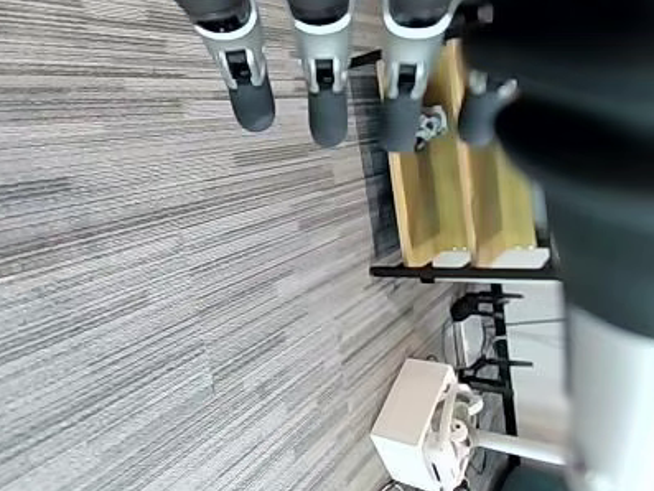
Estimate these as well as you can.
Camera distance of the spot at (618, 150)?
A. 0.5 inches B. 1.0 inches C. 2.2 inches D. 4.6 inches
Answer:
C. 2.2 inches
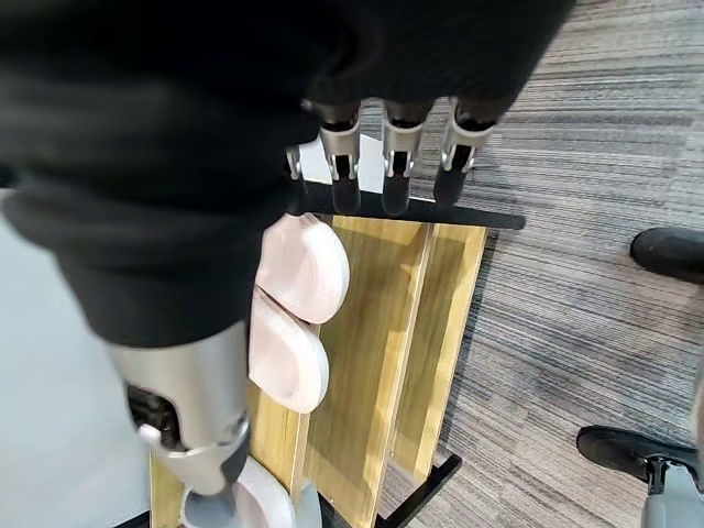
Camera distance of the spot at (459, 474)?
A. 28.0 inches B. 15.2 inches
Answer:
A. 28.0 inches
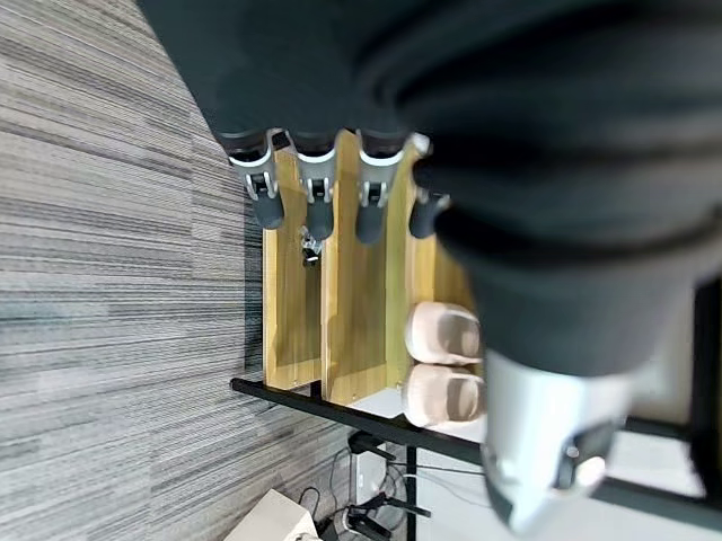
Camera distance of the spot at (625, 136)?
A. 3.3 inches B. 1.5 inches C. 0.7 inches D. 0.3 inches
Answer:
B. 1.5 inches
